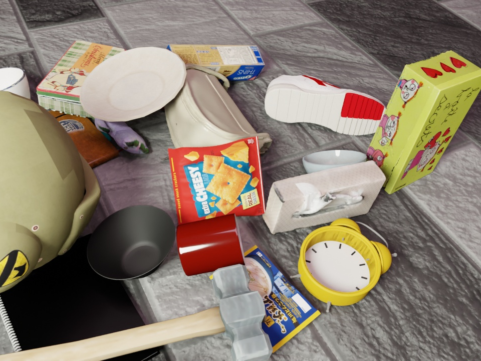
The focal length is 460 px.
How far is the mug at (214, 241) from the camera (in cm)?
65.9
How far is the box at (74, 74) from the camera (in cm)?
89.4
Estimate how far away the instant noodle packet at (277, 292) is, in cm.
63.4
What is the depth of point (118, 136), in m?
0.783
